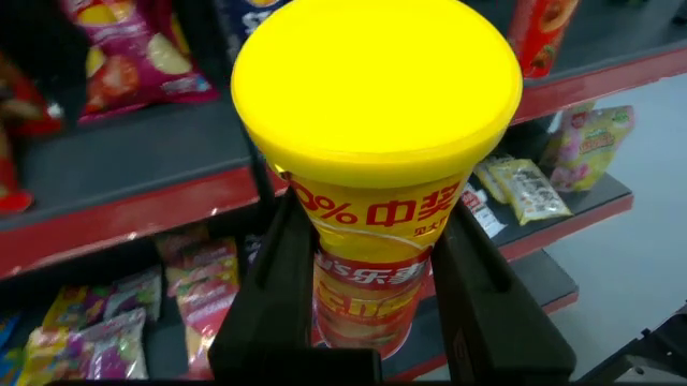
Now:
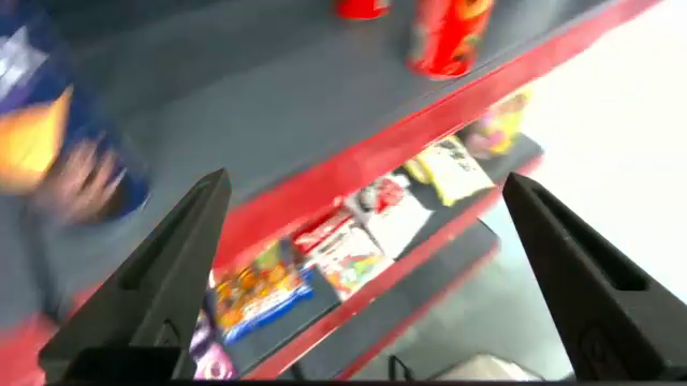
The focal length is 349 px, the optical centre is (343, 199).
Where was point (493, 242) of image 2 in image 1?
[571, 291]
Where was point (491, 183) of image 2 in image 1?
[567, 212]
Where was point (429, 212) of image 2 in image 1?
[503, 226]
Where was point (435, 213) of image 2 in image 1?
[507, 227]
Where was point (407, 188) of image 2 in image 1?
[485, 202]
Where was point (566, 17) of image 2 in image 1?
[642, 46]
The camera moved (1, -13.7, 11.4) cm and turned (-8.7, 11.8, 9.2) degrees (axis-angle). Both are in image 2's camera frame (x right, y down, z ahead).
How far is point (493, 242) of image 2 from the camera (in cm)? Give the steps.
Match in image 1: (571, 291)
Lens distortion: small
Without the rotation = (571, 291) rotated by (8.7, -11.8, -9.2) degrees = (482, 202)
Disparity in y = 202 - 242 = -40 px
Pixels from centre = 202 - 199 = 3 px
Depth = (focal length * move down - pixels from centre * move ahead) / disparity = (349 * (-13.7) - 3 * 11.4) / (-40) = (-4781.3 - 34.2) / (-40) = -4815.5 / (-40) = 120.4 cm
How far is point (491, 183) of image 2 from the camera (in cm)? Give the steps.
Match in image 1: (567, 212)
Lens distortion: small
Without the rotation = (567, 212) rotated by (8.7, -11.8, -9.2) degrees = (474, 133)
Disparity in y = 133 - 183 = -50 px
Pixels from centre = 133 - 199 = -66 px
Depth = (focal length * move down - pixels from centre * move ahead) / disparity = (349 * (-13.7) - (-66) * 11.4) / (-50) = (-4781.3 - (-752.4)) / (-50) = -4028.9 / (-50) = 80.6 cm
